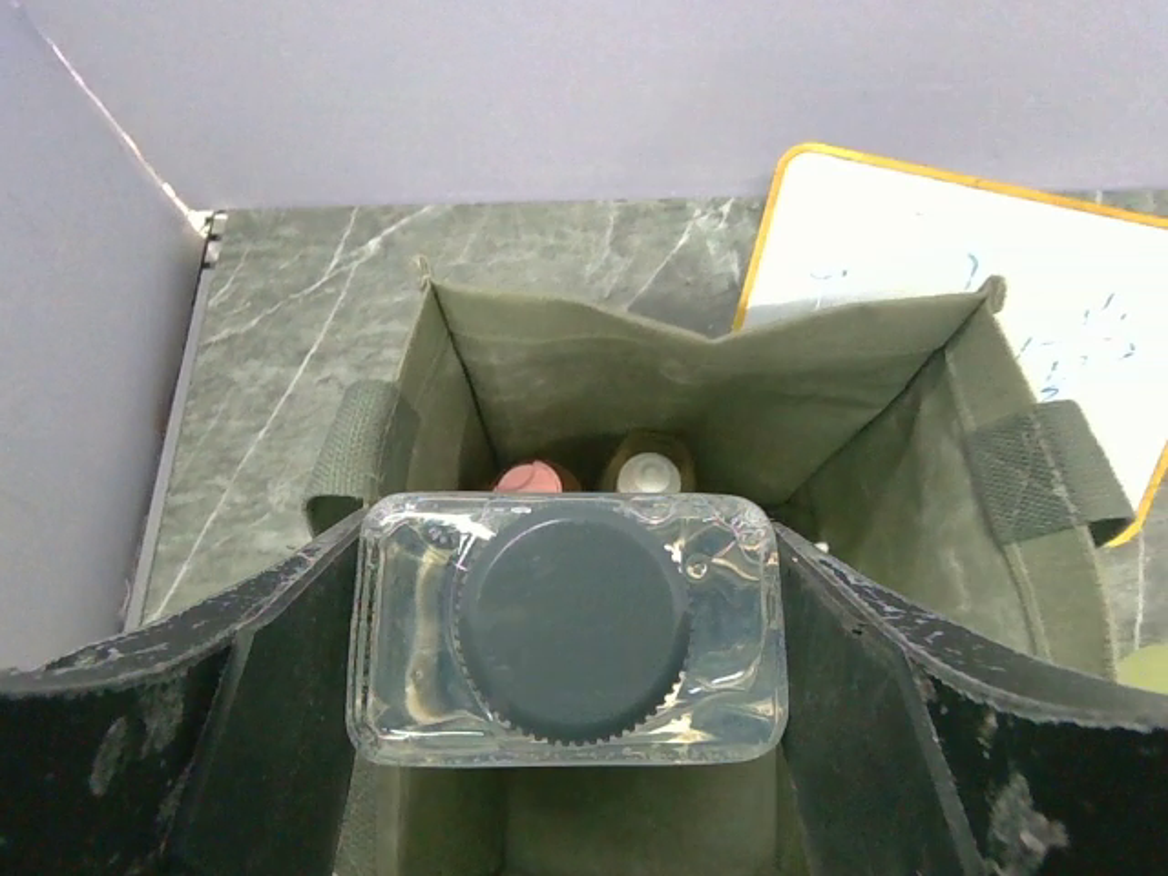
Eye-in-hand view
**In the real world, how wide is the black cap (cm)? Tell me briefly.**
Probably around 3.4 centimetres.

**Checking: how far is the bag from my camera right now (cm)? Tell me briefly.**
Roughly 31.9 centimetres from the viewpoint.

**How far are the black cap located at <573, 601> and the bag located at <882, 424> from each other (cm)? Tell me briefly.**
25.8 centimetres

